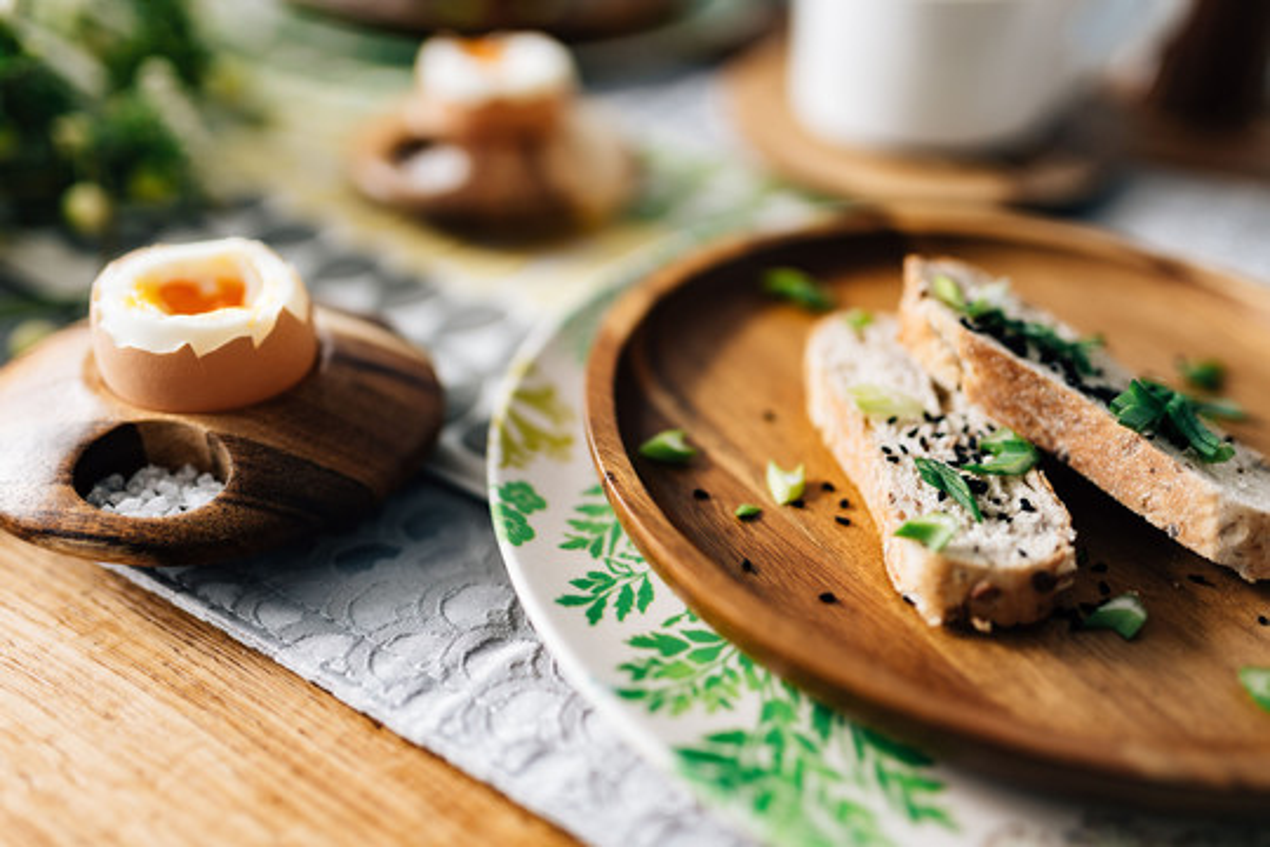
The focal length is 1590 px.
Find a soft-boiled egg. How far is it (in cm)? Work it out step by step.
Pixel: (201, 325)
Endpoints: (92, 328), (311, 323)
Apparent size = √((311 - 92)² + (328 - 323)²) = 219 px
True size ≈ 4.4 cm
Distance = focal length · true size / apparent size = 1590 · 4.4 / 219 = 31.9 cm
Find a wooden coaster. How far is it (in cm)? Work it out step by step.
Pixel: (908, 175)
Endpoints: (734, 114), (1097, 184)
Apparent size = √((1097 - 734)² + (184 - 114)²) = 370 px
True size ≈ 10.9 cm
Distance = focal length · true size / apparent size = 1590 · 10.9 / 370 = 46.8 cm
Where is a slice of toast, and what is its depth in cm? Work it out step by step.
Pixel: (899, 495)
Endpoints: (817, 325), (1038, 619)
Apparent size = √((1038 - 817)² + (619 - 325)²) = 368 px
True size ≈ 7.3 cm
Distance = focal length · true size / apparent size = 1590 · 7.3 / 368 = 31.5 cm
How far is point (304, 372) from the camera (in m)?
0.33
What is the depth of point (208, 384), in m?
0.31
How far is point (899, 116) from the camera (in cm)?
46.2
